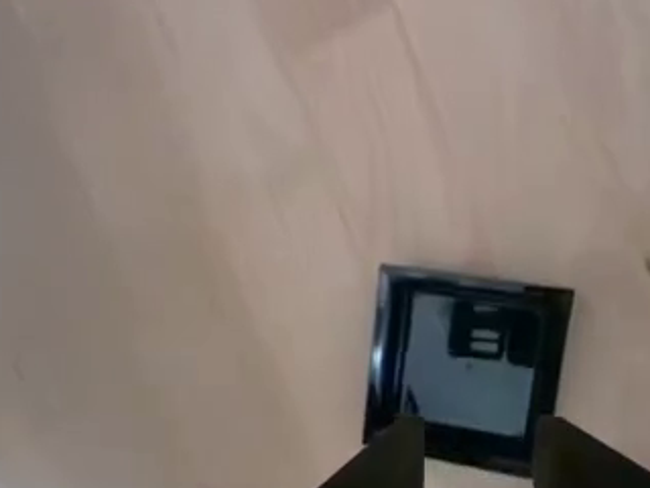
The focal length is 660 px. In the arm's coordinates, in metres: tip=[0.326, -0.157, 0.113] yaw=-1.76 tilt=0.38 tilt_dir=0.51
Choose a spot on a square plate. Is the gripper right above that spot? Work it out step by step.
Square plate: pixel (476, 360)
Spot straight below the gripper: (515, 373)
Gap right in the picture ≈ -0.013 m
Gap up in the picture ≈ 0.005 m
Picture right, in the arm's axes = (cos(yaw), sin(yaw)) = (cos(-1.76), sin(-1.76)) = (-0.188, -0.982)
Picture up, in the arm's axes = (-sin(yaw), cos(yaw)) = (0.982, -0.188)
Move = gap right × picture right + gap up × picture up = -0.013 × (-0.188, -0.982) + 0.005 × (0.982, -0.188) = (0.007, 0.012) m
Target = tip + move = (0.326, -0.157) + (0.007, 0.012) = (0.333, -0.145) m
Distance to move = √(0.007² + 0.012²) = 0.014 m
Lined up (within 0.02 m)? 0.014 < 0.02, so yes
